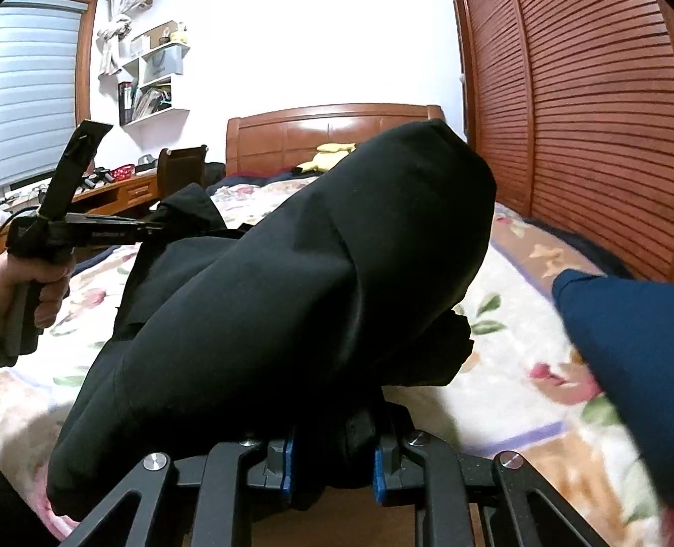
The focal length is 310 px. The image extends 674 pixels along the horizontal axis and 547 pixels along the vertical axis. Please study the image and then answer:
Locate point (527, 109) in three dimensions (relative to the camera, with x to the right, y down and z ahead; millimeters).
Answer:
(505, -452, 654)

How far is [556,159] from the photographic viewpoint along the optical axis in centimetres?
58.6

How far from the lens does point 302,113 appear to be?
65.37 inches

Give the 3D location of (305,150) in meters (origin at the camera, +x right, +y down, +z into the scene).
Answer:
(-0.178, -0.704, 1.710)

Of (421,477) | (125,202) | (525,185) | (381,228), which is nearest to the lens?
(421,477)

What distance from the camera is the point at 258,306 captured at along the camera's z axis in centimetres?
8.3

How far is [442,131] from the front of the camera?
0.298ft

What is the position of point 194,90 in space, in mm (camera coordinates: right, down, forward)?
(-890, -1184, 1634)

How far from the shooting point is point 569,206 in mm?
571

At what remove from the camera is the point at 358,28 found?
153.6cm

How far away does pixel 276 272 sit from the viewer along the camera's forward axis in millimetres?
86

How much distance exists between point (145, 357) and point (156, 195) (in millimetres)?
1595

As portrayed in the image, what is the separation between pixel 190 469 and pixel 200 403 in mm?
20

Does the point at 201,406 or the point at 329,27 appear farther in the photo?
the point at 329,27

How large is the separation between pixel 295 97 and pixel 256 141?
361mm

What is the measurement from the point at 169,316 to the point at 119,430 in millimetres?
48

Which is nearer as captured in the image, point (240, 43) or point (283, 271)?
point (283, 271)

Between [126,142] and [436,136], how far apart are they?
2.356 m

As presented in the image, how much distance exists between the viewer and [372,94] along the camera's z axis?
5.534 ft

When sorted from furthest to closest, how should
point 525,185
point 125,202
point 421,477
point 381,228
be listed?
point 125,202 → point 525,185 → point 381,228 → point 421,477

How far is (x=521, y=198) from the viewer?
77.8 centimetres

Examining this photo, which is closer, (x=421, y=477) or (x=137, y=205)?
(x=421, y=477)
